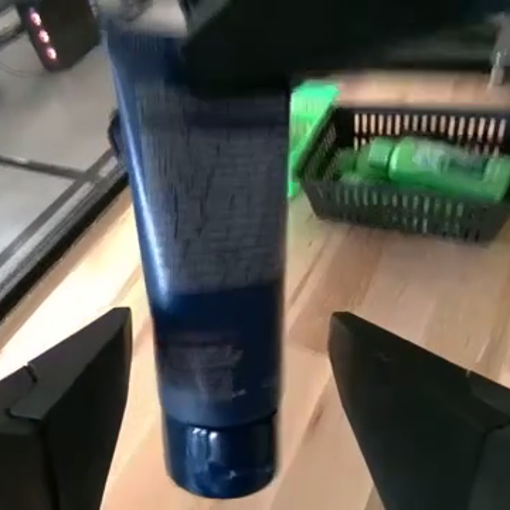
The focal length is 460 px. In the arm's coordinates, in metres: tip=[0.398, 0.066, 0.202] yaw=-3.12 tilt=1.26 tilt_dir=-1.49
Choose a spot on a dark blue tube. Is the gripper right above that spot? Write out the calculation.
Dark blue tube: pixel (208, 255)
Where the gripper would land: (232, 339)
Offset right in the picture ≈ -0.001 m
Offset up in the picture ≈ 0.000 m
Picture right, in the arm's axes = (cos(yaw), sin(yaw)) = (cos(-3.12), sin(-3.12)) = (-1.000, -0.022)
Picture up, in the arm's axes = (-sin(yaw), cos(yaw)) = (0.022, -1.000)
Move = offset right · picture right + offset up · picture up = -0.001 · (-1.000, -0.022) + 0.000 · (0.022, -1.000) = (0.001, 0.000) m
New position = tip + move = (0.398, 0.066) + (0.001, 0.000) = (0.399, 0.066) m
Distance to move = √(0.001² + 0.000²) = 0.001 m
Lined up (within 0.02 m)? 0.001 < 0.02, so yes
